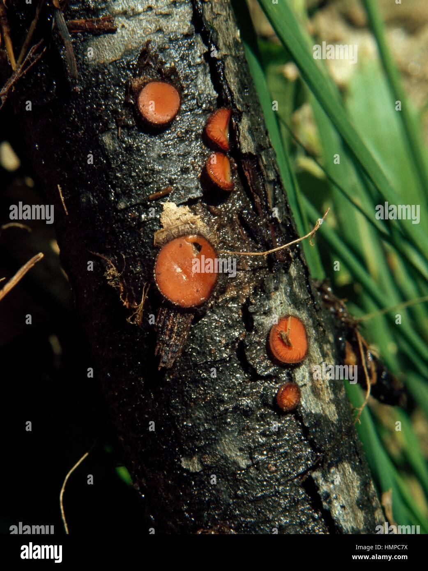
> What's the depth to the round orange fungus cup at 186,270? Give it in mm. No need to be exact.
76
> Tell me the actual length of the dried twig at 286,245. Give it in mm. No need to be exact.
17
